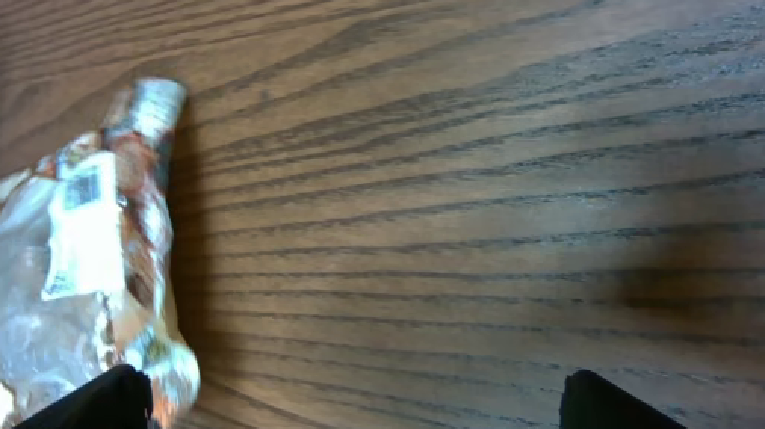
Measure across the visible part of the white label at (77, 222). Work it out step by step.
True span ~ 4.5 cm
Edge pixels: (73, 169), (83, 294)
Span in pixels = sqrt((83 - 73)**2 + (294 - 169)**2) = 125 px
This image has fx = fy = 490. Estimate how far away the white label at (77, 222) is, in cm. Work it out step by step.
Distance from the camera = focal length * true span / span in pixels = 490 * 4.5 / 125 = 17.6 cm
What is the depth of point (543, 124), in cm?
12.3
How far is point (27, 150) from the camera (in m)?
0.238
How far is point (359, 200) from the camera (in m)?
0.150
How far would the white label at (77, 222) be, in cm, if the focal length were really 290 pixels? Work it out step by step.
Distance from the camera = focal length * true span / span in pixels = 290 * 4.5 / 125 = 10.4 cm
